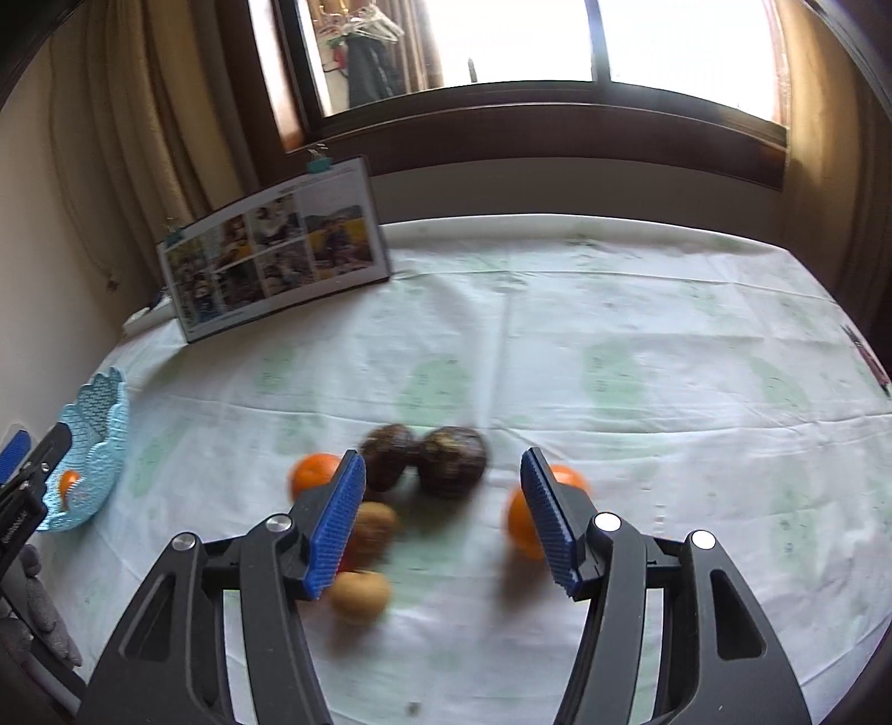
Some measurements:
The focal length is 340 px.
Q1. How far should the jaws open to grab the brownish kiwi-like fruit at <450, 454> (inches)?
A1. Approximately 1.4 inches.

Q2. Looking at this photo, what's the depth of the brownish kiwi-like fruit at <450, 454> (inches)?
A2. It's about 6.5 inches away.

Q3. camera to the smooth orange fruit at <518, 520> distance pls
[inches]
A3. Approximately 5.2 inches.

